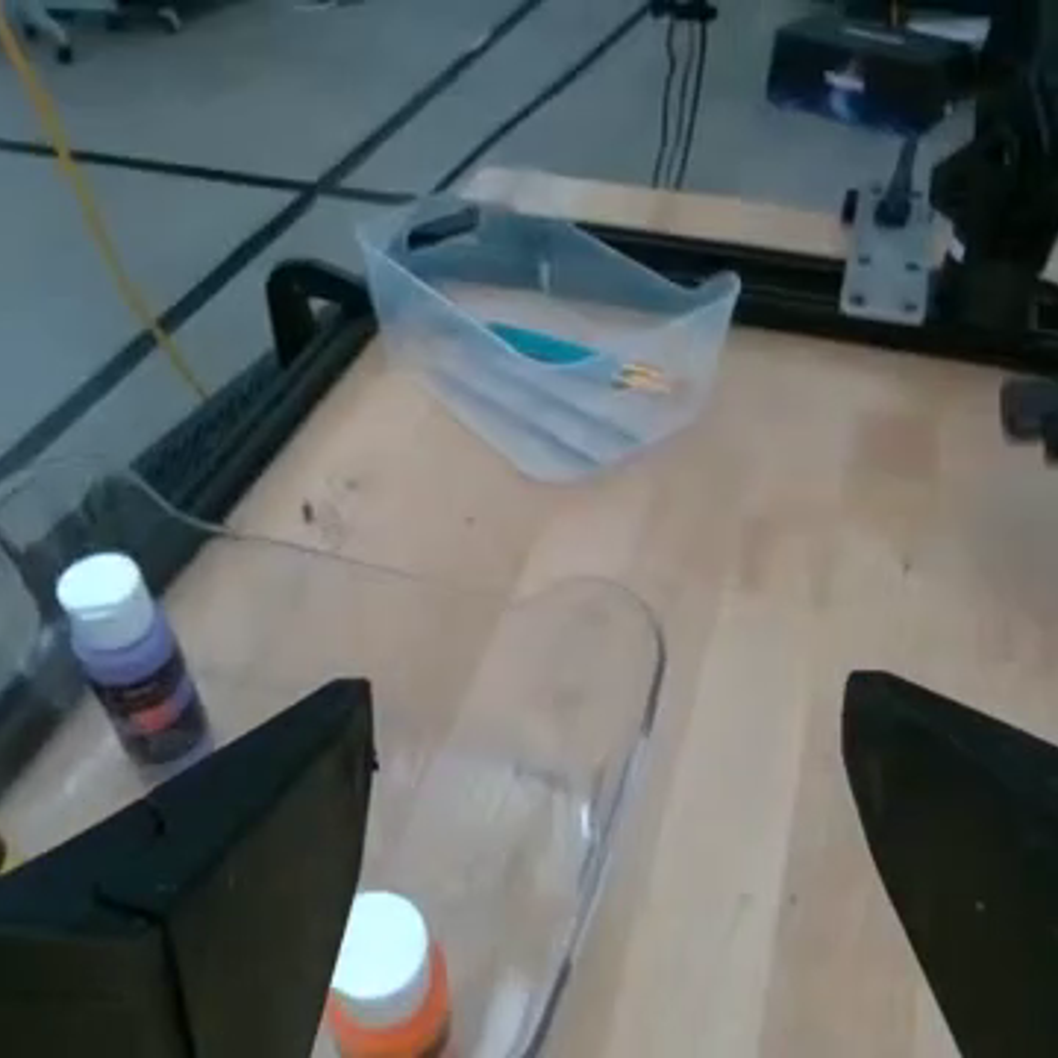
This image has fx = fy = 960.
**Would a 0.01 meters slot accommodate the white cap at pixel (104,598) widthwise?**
no

